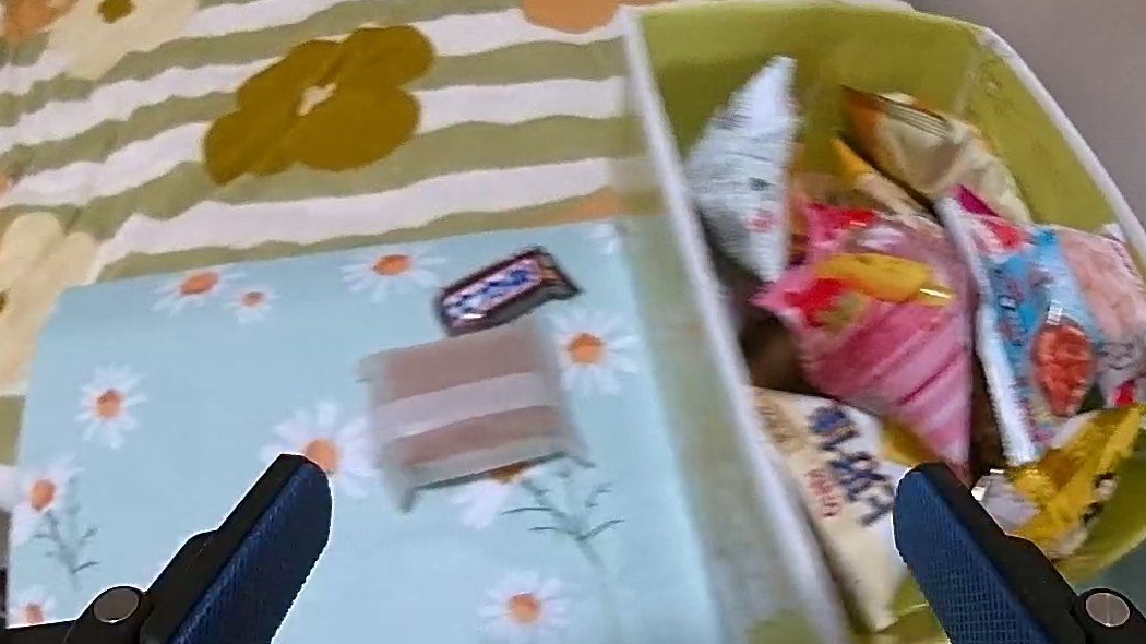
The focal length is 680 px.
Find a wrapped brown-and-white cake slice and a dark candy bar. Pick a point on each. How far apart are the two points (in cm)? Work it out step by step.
Wrapped brown-and-white cake slice: at (474, 403), depth ≈ 30.5 cm
Dark candy bar: at (506, 288), depth ≈ 36.2 cm
Offset across the image ≈ 5.3 cm
Depth offset = 36.2 - 30.5 = 5.7 cm
Straight-line distance = sqrt(offset across the image^2 + depth offset^2) = sqrt(5.3^2 + 5.7^2) = 7.8 cm
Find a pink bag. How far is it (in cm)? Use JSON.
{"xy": [878, 337], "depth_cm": 23.5}
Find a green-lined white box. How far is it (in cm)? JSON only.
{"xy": [1047, 119], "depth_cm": 33.6}
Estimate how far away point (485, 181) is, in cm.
65.7
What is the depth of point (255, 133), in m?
0.668
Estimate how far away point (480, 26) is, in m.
0.809
